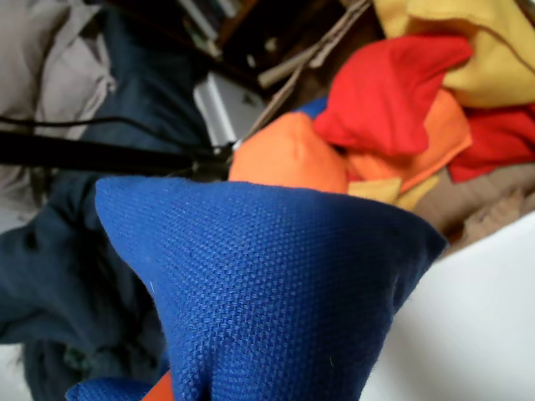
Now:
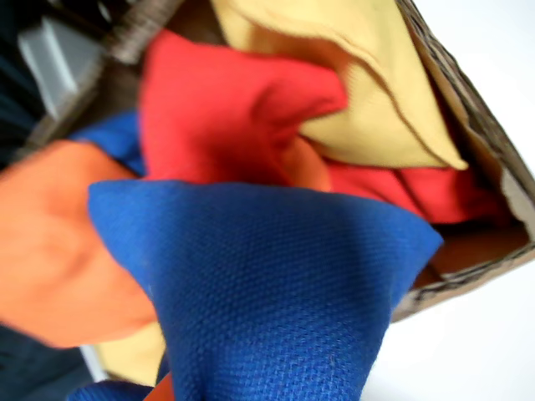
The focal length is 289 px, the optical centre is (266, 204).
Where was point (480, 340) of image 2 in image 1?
out of view
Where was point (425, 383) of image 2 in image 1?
out of view
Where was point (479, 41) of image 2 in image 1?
out of view
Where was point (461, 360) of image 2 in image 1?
out of view
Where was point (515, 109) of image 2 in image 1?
out of view
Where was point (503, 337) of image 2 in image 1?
out of view
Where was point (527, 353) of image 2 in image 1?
out of view
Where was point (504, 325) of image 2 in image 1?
out of view
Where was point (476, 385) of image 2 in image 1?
out of view
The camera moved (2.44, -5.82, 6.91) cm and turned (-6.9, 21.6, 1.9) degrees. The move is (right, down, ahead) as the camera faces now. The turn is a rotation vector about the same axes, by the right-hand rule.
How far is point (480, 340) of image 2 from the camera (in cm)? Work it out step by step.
In image 1: out of view, so can't triangulate
Depth by eye: about 20.1 cm
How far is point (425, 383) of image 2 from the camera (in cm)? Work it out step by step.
In image 1: out of view, so can't triangulate
Depth by eye: about 21.6 cm
